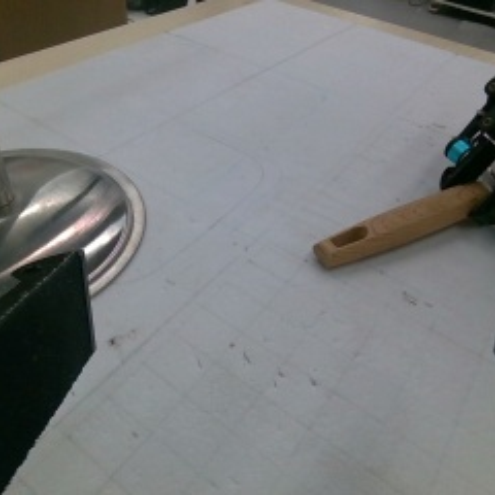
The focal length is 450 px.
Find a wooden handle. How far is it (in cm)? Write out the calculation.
Position in the image: (436, 211)
Opposite edges: (396, 209), (409, 242)
Apparent size = √((409 − 396)² + (242 − 209)²) = 35 px
True size ≈ 2.0 cm
Depth = focal length × true size / apparent size = 450 × 2.0 / 35 = 25.7 cm
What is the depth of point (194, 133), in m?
0.329
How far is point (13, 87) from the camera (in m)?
0.355
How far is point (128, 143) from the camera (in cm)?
31.1
